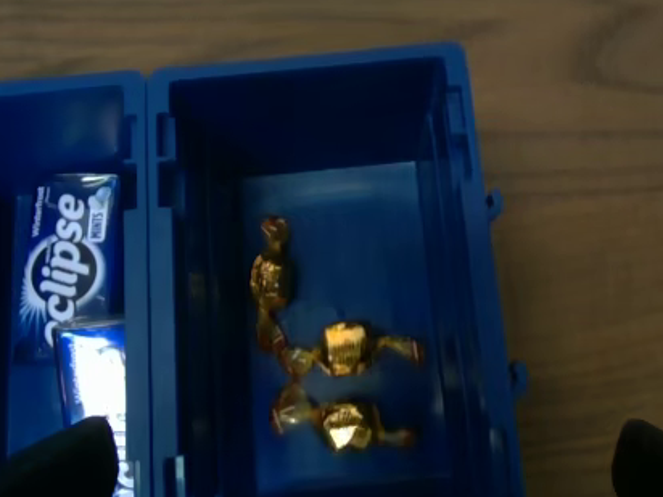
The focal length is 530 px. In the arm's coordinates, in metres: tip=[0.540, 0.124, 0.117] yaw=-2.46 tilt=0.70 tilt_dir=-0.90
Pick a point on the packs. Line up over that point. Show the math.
Packs: pixel (74, 279)
Where the gripper would land: (368, 391)
Error right in the image ≈ -0.114 m
Error up in the image ≈ 0.041 m
Image right, in the arm's axes = (cos(yaw), sin(yaw)) = (cos(-2.46), sin(-2.46)) = (-0.777, -0.630)
Image up, in the arm's axes = (-sin(yaw), cos(yaw)) = (0.630, -0.777)
Move = error right × image right + error up × image up = -0.114 × (-0.777, -0.630) + 0.041 × (0.630, -0.777) = (0.114, 0.040) m
New position = tip + move = (0.540, 0.124) + (0.114, 0.040) = (0.654, 0.164) m
Length of the move = √(0.114² + 0.040²) = 0.121 m
Lined up before moving (within 0.02 m)? 0.121 ≥ 0.02, so no
